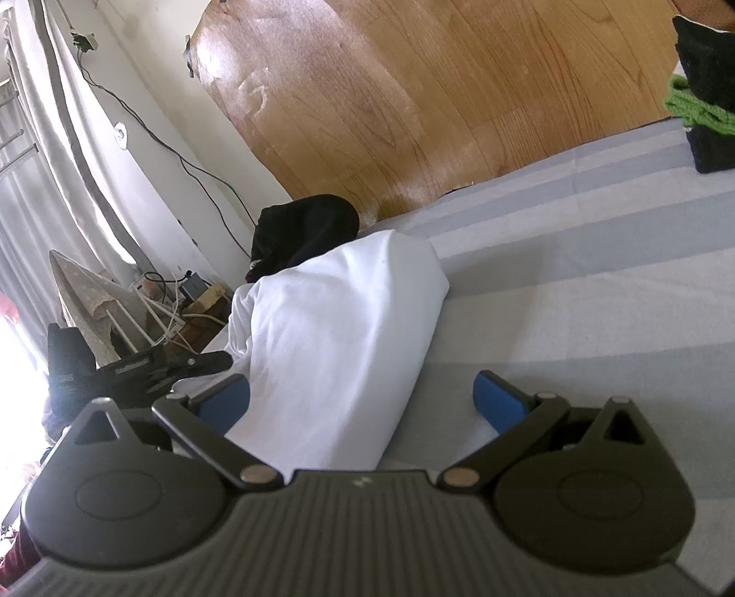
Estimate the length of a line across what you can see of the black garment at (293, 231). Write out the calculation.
True size ~ 18.9 cm
Endpoints: (251, 248), (354, 208)
Size in the image = sqrt((354 - 251)**2 + (248 - 208)**2) = 110 px
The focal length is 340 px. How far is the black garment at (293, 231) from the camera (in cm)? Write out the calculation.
Distance from the camera = focal length * true size / size in the image = 340 * 18.9 / 110 = 58.4 cm
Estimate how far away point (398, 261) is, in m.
0.191
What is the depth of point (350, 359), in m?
0.159
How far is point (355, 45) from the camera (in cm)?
41.0
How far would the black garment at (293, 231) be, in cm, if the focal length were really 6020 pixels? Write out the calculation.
Distance from the camera = focal length * true size / size in the image = 6020 * 18.9 / 110 = 1034.3 cm
